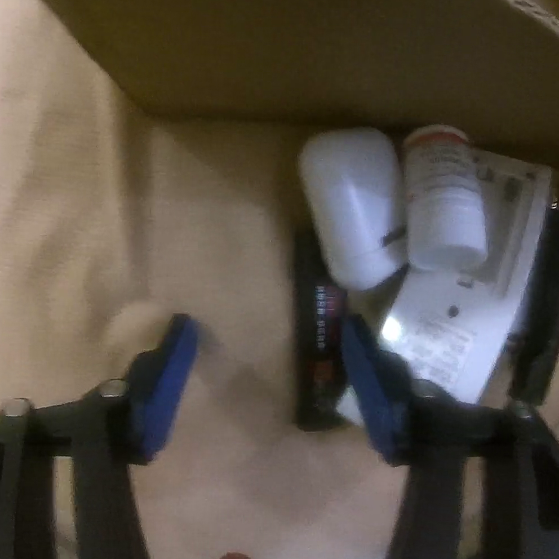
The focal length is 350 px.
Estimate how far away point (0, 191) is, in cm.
10.9
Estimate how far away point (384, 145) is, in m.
0.104
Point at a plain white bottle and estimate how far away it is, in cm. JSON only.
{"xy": [351, 181], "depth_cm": 10.3}
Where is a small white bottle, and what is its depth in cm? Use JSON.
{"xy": [446, 211], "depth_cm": 9.5}
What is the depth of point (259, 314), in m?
0.121
